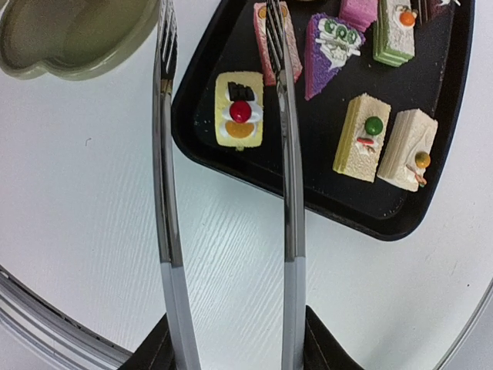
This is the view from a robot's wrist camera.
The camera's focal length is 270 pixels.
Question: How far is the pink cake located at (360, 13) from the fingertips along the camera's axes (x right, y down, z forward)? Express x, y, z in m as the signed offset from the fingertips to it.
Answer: (0.101, -0.197, 0.082)

